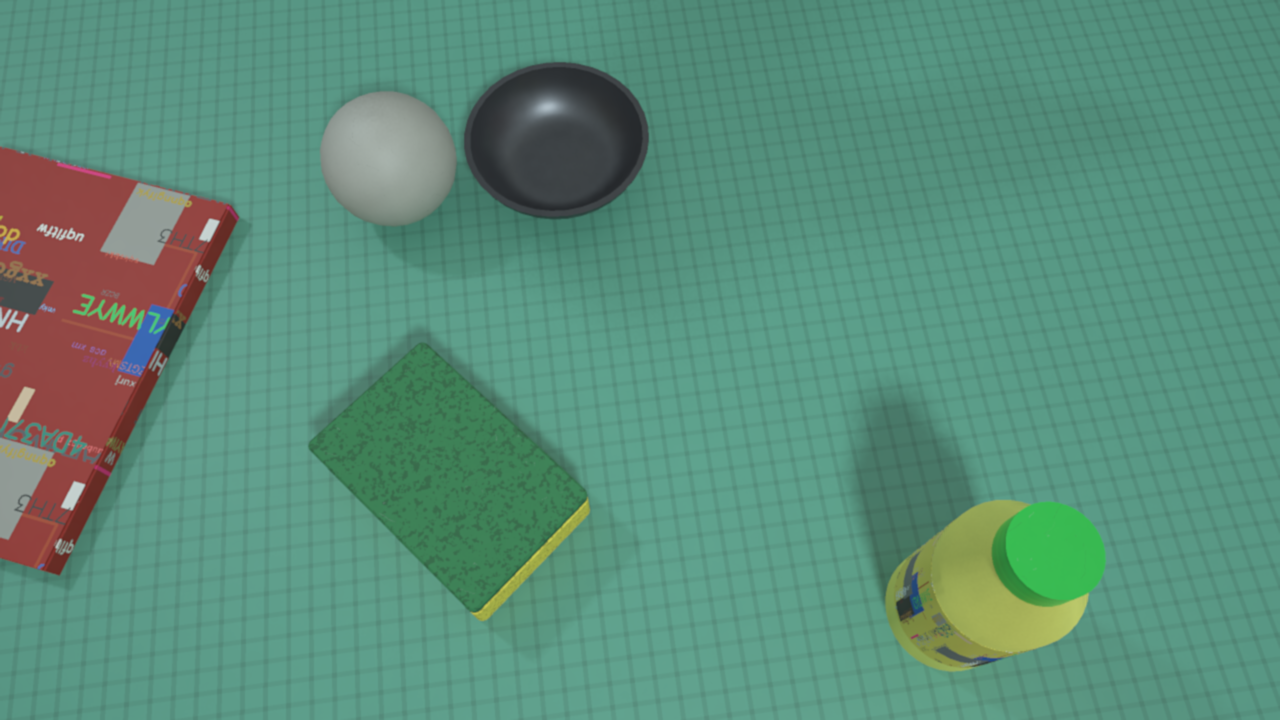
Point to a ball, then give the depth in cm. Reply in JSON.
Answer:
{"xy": [388, 158], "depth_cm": 42.2}

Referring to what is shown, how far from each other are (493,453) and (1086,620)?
251 mm

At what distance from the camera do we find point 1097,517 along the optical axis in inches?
16.49

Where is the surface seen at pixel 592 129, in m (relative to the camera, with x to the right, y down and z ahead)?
(-0.024, -0.114, 0.489)

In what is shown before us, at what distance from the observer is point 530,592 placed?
0.406 meters

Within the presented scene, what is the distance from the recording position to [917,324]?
454 mm

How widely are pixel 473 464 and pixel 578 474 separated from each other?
0.163 feet

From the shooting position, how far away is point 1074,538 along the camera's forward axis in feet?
0.984

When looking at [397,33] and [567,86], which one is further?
[397,33]

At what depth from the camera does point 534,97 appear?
48.6cm

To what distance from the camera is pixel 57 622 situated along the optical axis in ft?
1.313

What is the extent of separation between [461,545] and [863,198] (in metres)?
0.252

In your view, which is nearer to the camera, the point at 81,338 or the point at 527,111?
the point at 81,338

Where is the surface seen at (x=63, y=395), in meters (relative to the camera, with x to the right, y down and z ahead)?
(-0.249, 0.015, 0.426)

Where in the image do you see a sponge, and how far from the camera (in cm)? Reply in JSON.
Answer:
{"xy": [452, 479], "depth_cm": 39.5}

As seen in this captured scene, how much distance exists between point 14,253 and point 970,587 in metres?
0.434

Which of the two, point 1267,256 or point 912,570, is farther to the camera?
point 1267,256

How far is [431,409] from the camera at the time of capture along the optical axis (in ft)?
1.334

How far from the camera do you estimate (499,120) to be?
48.1 cm
